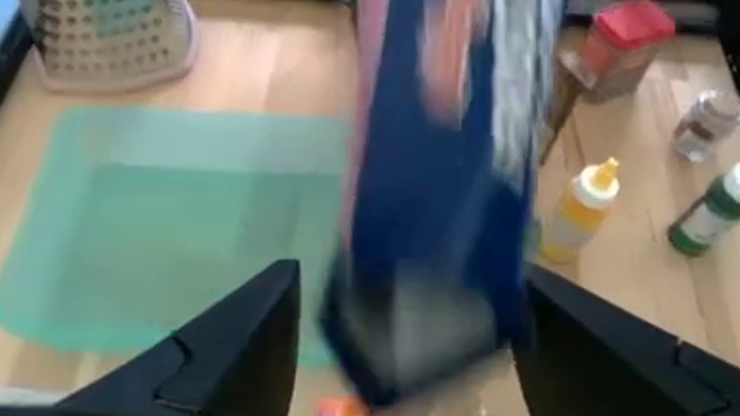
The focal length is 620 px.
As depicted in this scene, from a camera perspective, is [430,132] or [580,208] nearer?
[430,132]

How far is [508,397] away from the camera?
458 millimetres

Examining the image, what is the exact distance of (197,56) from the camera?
0.602 metres

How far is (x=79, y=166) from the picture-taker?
0.522 metres

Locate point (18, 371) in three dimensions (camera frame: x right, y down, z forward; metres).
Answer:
(-0.254, 0.117, 0.437)

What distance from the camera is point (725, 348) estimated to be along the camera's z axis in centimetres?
49.2

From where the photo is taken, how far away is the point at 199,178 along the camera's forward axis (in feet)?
1.741

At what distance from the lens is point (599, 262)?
52.0cm

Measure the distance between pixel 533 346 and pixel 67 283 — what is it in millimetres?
458

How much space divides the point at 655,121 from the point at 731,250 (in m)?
0.142

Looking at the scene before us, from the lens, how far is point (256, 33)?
2.047 feet

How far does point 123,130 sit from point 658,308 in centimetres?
47.9

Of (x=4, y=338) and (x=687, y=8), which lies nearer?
(x=4, y=338)

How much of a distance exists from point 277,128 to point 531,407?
19.22 inches

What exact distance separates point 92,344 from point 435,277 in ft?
1.434

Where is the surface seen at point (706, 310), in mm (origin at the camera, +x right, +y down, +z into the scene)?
(269, 81, 506)

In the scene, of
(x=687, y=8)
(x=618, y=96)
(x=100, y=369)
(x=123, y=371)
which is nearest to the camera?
(x=123, y=371)

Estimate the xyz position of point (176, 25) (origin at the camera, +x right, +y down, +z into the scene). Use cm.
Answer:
(-18.1, -17.1, 56.3)

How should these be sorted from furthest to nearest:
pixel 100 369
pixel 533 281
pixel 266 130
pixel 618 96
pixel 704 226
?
pixel 618 96, pixel 266 130, pixel 704 226, pixel 100 369, pixel 533 281

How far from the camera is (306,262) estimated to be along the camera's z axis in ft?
1.634

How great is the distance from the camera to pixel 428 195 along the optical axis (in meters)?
0.074

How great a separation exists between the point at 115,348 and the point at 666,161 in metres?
0.502

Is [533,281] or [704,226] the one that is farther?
[704,226]
